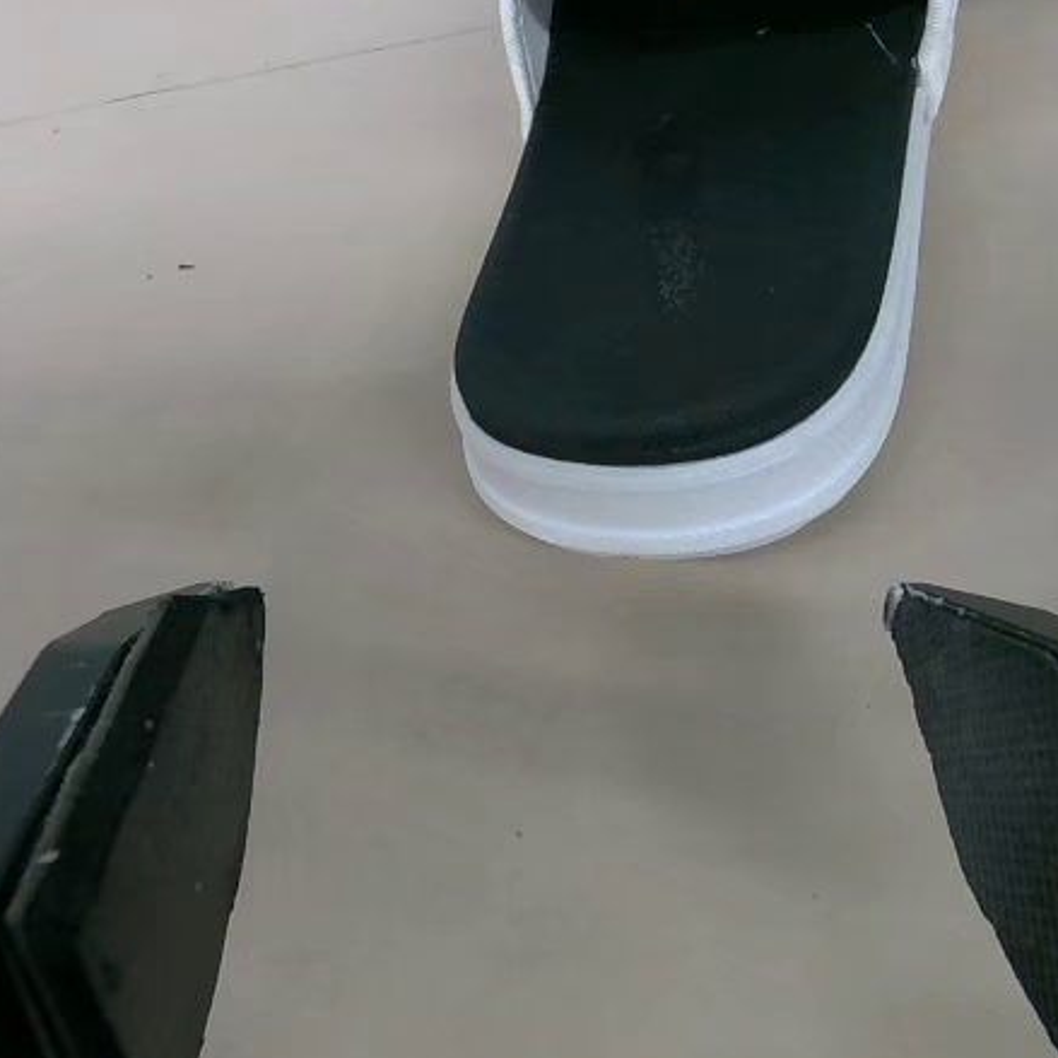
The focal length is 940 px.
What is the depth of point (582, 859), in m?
0.124
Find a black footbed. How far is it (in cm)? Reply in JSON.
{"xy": [680, 287], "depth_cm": 15.7}
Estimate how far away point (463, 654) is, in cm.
14.8
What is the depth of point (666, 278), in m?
0.159
